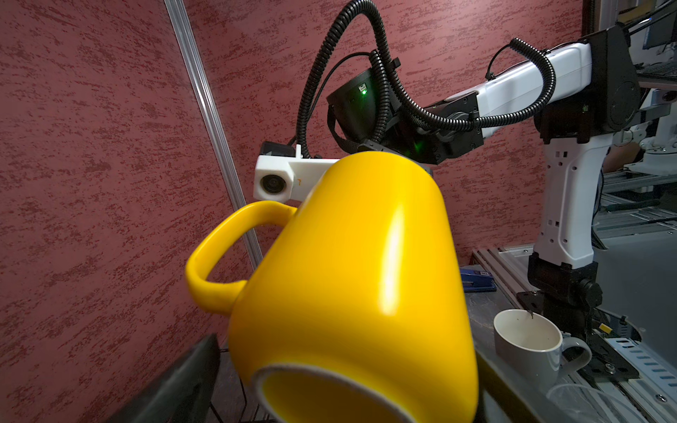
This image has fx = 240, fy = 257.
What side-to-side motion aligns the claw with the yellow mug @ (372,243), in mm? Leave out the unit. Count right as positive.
+11
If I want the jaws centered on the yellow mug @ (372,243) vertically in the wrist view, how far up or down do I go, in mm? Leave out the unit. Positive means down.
-47
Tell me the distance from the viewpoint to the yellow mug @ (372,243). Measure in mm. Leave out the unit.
72
